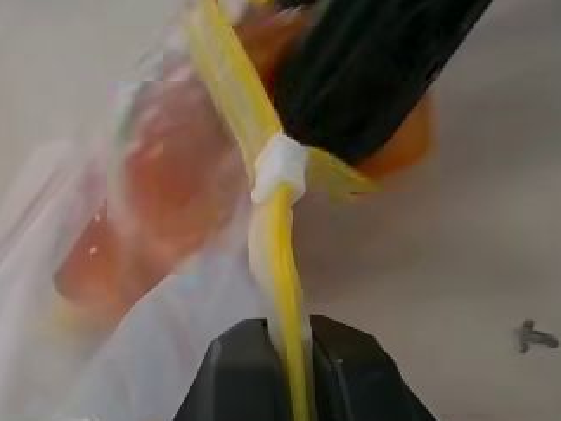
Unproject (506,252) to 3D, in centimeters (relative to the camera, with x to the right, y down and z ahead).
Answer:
(4.9, 0.9, 15.3)

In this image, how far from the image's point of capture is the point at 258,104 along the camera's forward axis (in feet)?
0.390

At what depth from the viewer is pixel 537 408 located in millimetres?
129

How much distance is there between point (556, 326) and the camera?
13.7 centimetres

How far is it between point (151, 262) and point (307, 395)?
0.283 feet

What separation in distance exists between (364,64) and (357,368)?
0.082 meters

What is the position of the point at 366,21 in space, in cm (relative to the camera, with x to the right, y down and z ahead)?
(1.6, -3.6, 13.8)

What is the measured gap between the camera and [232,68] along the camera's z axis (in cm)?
12.6

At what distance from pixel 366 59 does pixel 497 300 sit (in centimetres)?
5.7

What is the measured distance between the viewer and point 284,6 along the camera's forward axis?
0.508 feet

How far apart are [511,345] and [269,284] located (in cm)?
7.0

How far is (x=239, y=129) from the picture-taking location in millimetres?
120

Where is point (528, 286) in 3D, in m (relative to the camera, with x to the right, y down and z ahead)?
(0.051, 0.016, 0.146)

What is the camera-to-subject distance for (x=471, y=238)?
0.523 feet

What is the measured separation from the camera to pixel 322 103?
0.479 feet

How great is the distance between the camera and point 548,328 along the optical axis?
13.8 centimetres

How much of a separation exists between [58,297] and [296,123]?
4.33 inches
